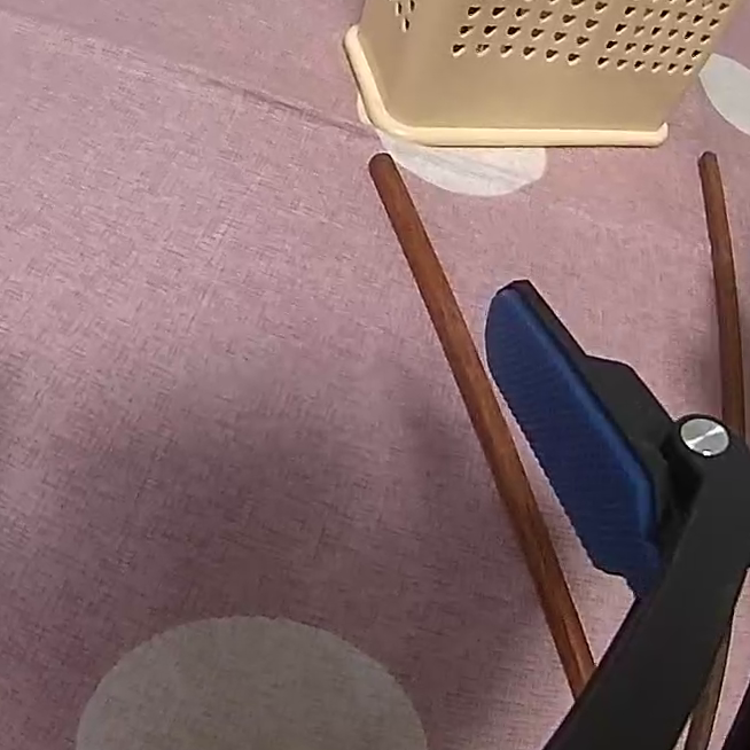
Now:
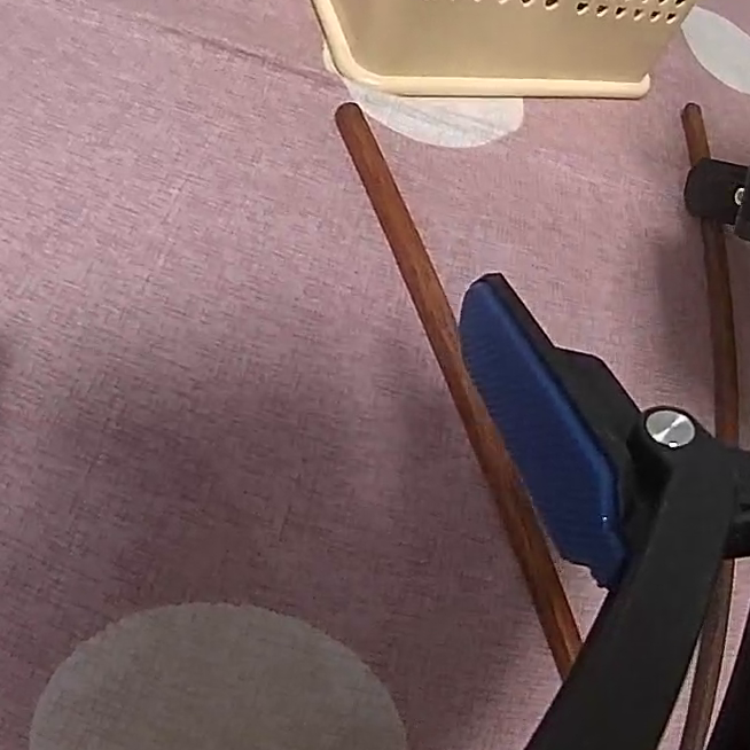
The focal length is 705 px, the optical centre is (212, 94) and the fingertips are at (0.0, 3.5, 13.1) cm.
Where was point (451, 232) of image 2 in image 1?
[476, 277]
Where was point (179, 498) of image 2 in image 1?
[221, 520]
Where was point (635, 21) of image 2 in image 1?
[653, 73]
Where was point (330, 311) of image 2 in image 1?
[363, 349]
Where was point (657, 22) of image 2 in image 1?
[674, 73]
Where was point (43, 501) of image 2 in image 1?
[95, 522]
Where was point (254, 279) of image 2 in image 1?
[292, 319]
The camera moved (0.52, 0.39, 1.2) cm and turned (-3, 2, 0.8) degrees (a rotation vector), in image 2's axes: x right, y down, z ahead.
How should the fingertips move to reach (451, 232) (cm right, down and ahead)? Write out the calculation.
Match in image 1: (476, 277)
Lens distortion: too large to triangulate
Estimated depth: about 18.0 cm
Right of the camera: about 6.4 cm
Down from the camera: about 3.7 cm
From the fingertips = (right, down, depth) - fingertips = (6.4, 3.7, 18.0) - (0.0, 3.5, 13.1) = (6.4, 0.2, 4.9) cm
If I closed now, would that point be between the fingertips? no
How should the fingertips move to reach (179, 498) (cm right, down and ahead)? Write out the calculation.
Match in image 1: (221, 520)
Lens distortion: too large to triangulate
Estimated depth: about 12.3 cm
Right of the camera: about -0.7 cm
Down from the camera: about 8.0 cm
From the fingertips = (right, down, depth) - fingertips = (-0.7, 8.0, 12.3) - (0.0, 3.5, 13.1) = (-0.7, 4.5, -0.8) cm
If I closed now, would that point be between the fingertips? no
